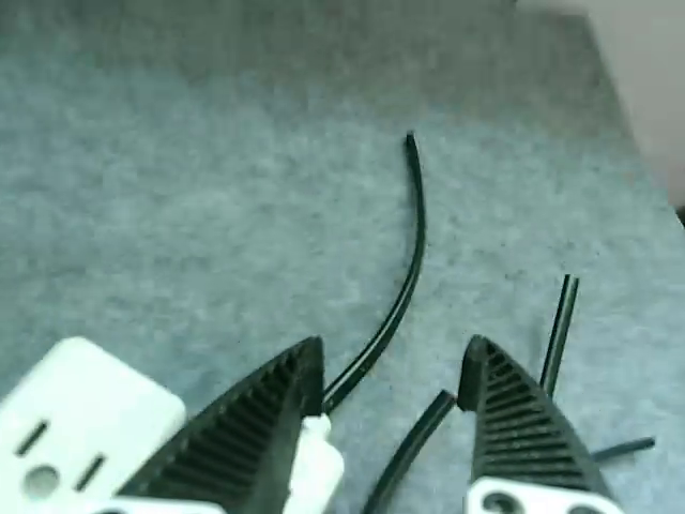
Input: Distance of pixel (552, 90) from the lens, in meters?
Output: I'd say 0.375 m.
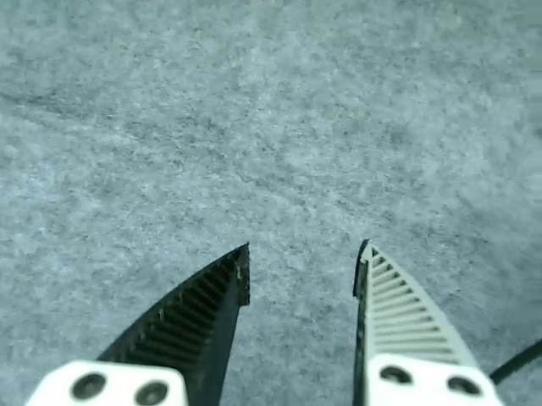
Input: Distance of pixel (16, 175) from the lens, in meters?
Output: I'd say 0.148 m.
